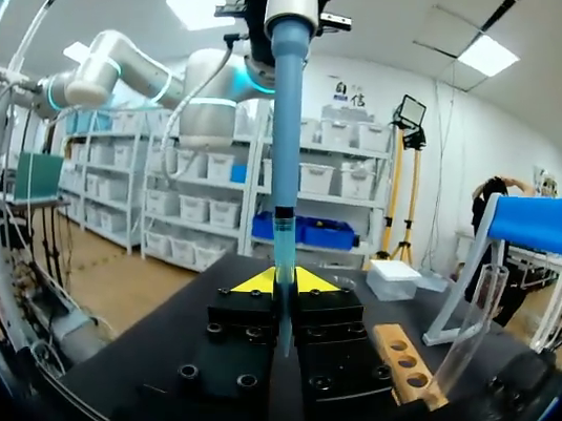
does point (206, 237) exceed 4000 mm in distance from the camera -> Nope
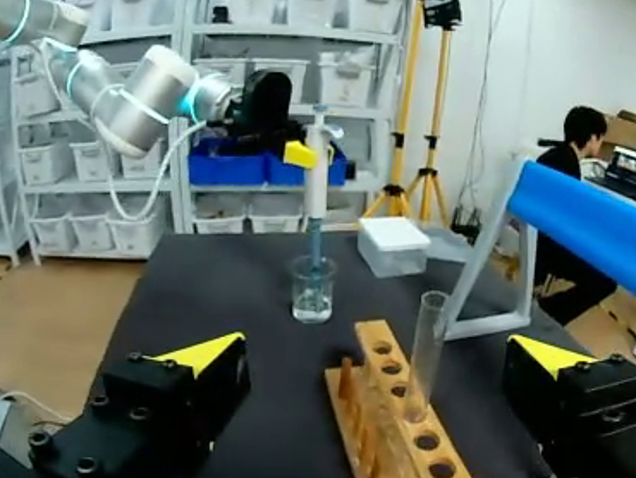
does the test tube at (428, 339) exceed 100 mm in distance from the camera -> Yep
